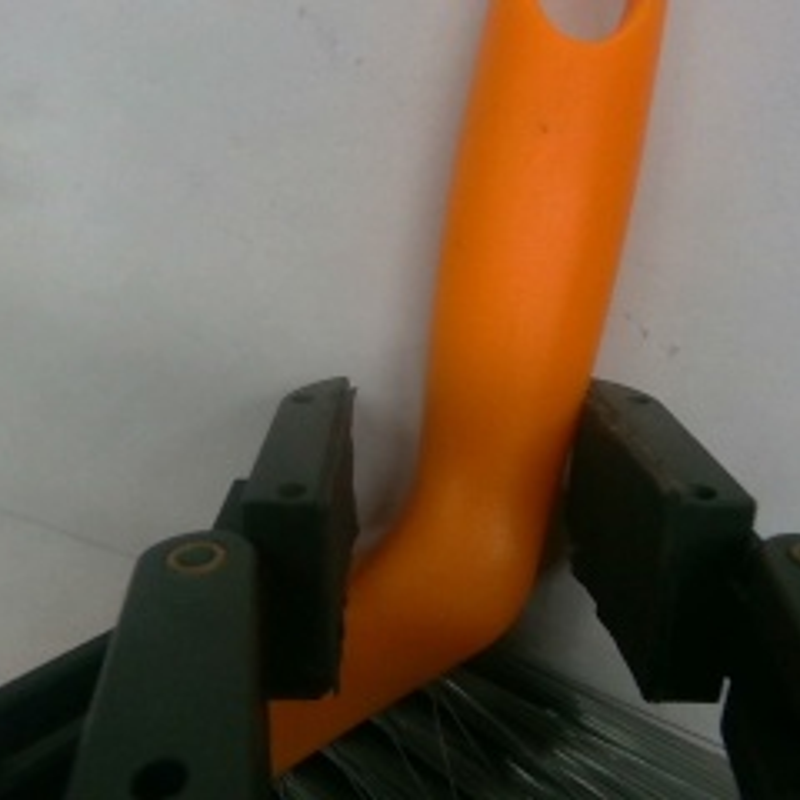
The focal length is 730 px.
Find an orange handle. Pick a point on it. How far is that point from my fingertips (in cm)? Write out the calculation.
Where the fingertips would meet: at (456, 441), depth ≈ 11.2 cm
Orange handle: at (558, 101), depth ≈ 9.6 cm
Forward = object depth - fingertip depth = 9.6 - 11.2 = -1.6 cm
Right of the fingertips ≈ 1.2 cm
Down from the fingertips ≈ -4.6 cm
Total distance = √(forward² + right² + down²) = √((-1.6)² + 1.2² + (-4.6)²) = 5.0 cm
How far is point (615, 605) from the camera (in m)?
0.079
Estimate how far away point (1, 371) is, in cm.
11.0
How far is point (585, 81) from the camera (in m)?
0.095
